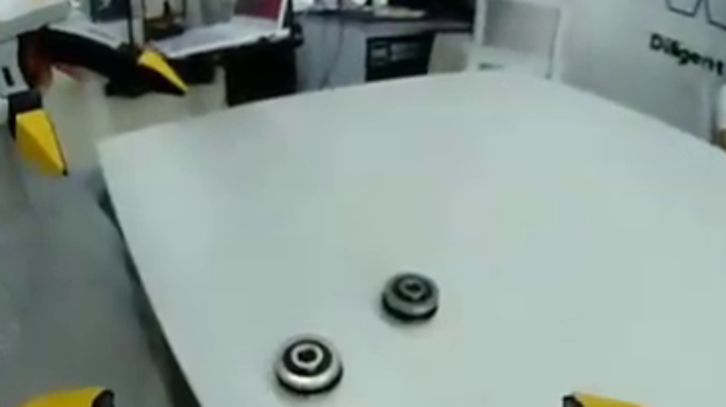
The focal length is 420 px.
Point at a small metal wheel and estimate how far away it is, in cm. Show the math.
Pixel: (307, 366)
Edge pixels: (275, 365), (341, 365)
Span in pixels = 341 - 275 = 66 px
True span ≈ 4.0 cm
Depth = focal length × true span / span in pixels = 420 × 4.0 / 66 = 25.5 cm
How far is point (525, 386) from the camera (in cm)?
24.3
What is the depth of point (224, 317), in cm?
29.8
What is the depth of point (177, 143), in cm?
59.2
